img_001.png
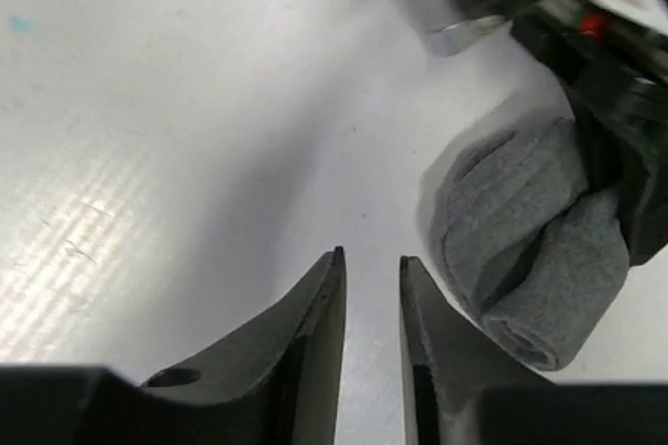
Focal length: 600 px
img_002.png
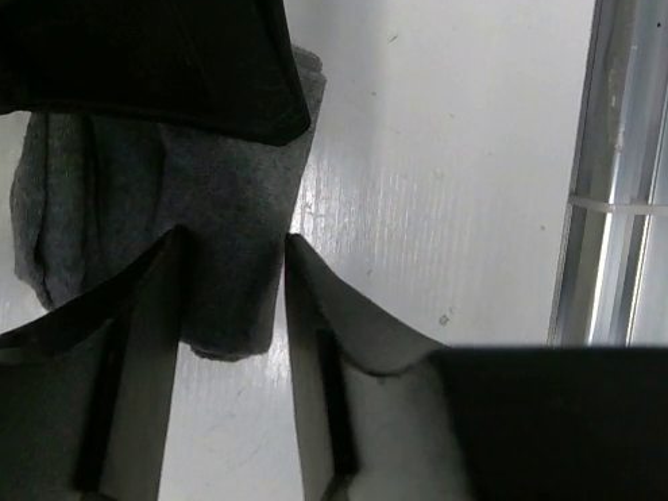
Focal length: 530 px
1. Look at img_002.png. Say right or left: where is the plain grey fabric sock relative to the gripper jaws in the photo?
left
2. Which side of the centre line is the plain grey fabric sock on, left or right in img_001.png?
right
